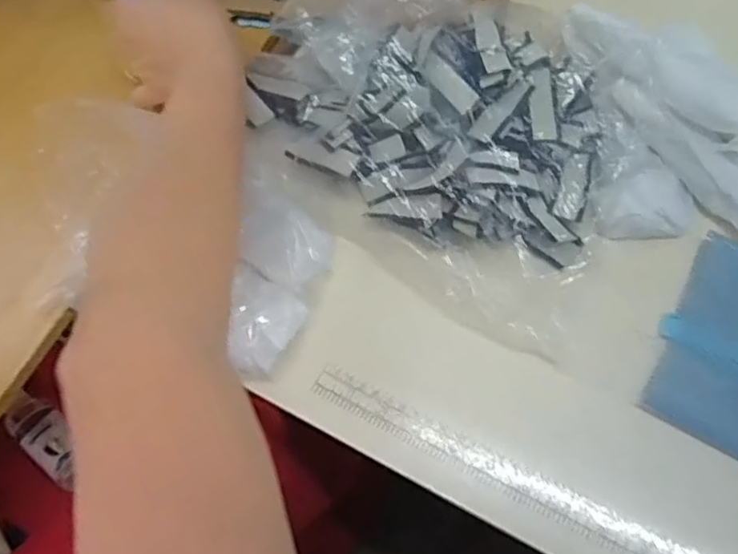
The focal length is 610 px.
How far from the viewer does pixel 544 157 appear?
435 millimetres

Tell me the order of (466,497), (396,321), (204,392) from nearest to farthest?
(204,392)
(466,497)
(396,321)

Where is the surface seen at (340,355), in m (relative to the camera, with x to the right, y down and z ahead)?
(-0.016, 0.054, 0.428)

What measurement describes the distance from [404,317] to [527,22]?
0.250m

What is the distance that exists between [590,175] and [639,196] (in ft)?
0.127

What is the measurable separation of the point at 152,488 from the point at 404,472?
0.550 ft

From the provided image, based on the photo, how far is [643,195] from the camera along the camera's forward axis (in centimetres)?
40.9

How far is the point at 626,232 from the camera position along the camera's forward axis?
1.348ft

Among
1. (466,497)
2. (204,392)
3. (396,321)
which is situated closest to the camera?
(204,392)

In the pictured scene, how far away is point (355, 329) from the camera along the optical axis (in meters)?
0.434

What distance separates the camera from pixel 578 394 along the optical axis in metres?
0.395

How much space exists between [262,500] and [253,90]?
331 mm

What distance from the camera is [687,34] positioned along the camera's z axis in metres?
0.435

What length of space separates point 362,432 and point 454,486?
2.70 inches

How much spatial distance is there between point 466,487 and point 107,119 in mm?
314

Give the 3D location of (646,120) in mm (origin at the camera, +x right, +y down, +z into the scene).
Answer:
(207, -117, 425)

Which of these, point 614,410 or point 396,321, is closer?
point 614,410

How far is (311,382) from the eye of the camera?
418 millimetres

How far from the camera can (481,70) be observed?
42.7cm

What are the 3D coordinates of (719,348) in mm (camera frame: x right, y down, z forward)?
(236, 48, 378)

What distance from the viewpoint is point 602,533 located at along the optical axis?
1.155 feet

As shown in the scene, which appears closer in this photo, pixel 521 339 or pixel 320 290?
pixel 521 339

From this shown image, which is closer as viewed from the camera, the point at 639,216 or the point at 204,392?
the point at 204,392
